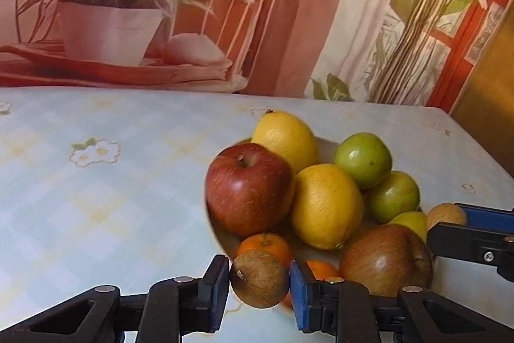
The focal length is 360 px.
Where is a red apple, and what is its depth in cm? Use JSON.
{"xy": [249, 182], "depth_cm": 22.2}
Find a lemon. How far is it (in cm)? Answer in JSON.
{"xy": [326, 211], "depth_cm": 23.8}
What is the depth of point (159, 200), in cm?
26.8
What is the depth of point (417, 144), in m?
0.460
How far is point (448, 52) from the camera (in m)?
0.608
